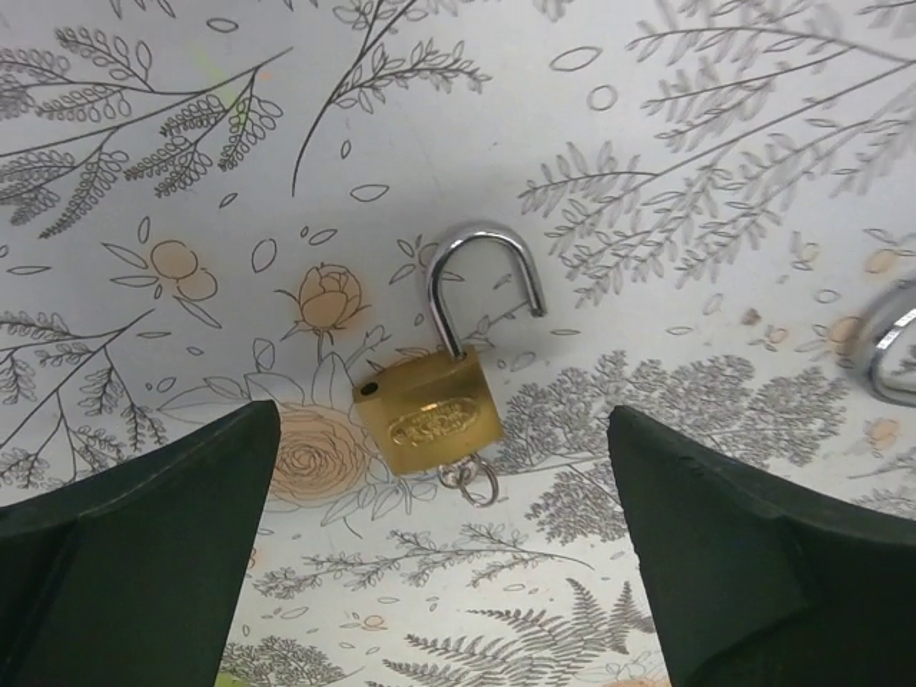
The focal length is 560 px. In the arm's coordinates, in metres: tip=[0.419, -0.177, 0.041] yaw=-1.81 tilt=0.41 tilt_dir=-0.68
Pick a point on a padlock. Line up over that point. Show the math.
Padlock: at (427, 408)
Going straight down, the gripper lands at: (437, 401)
Error right in the image ≈ -0.004 m
Error up in the image ≈ -0.002 m
Image right, in the arm's axes = (cos(yaw), sin(yaw)) = (cos(-1.81), sin(-1.81)) = (-0.237, -0.972)
Image up, in the arm's axes = (-sin(yaw), cos(yaw)) = (0.972, -0.237)
Move = error right · image right + error up · image up = -0.004 · (-0.237, -0.972) + (-0.002) · (0.972, -0.237) = (-0.001, 0.004) m
Target = tip + move = (0.419, -0.177) + (-0.001, 0.004) = (0.418, -0.173) m
Distance to move = √((-0.001)² + 0.004²) = 0.004 m
Lined up before moving (within 0.02 m)? 0.004 < 0.02, so yes
